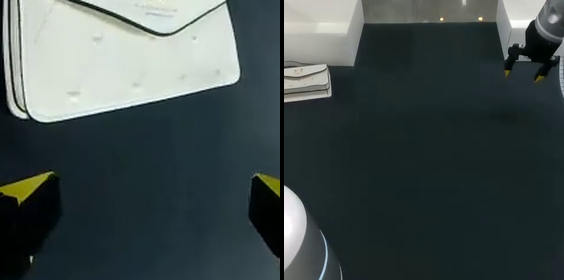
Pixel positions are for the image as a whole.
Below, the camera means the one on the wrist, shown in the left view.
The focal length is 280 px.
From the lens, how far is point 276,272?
0.552 meters

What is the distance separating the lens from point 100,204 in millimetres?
258

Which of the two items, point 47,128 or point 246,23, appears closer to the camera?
point 47,128

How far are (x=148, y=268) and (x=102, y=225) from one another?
0.304 ft

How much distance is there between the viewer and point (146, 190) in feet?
0.949

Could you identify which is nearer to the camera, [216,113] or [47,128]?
[47,128]

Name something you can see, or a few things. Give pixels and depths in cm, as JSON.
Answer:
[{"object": "bag", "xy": [116, 25], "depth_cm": 17.0}]

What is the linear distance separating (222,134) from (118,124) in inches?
6.12

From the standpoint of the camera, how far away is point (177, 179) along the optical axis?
31.2cm

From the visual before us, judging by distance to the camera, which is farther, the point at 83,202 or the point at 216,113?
the point at 216,113

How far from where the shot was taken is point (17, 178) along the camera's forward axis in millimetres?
209

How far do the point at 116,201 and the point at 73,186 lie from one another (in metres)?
0.048

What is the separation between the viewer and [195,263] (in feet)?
1.169

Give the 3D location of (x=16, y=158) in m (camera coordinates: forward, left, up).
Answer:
(0.207, 0.097, -0.018)

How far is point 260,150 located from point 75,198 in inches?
11.93

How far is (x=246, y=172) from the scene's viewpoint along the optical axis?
397 mm

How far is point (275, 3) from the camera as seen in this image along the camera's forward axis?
0.418 m

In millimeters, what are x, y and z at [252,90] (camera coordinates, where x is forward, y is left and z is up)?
(385, -166, 68)
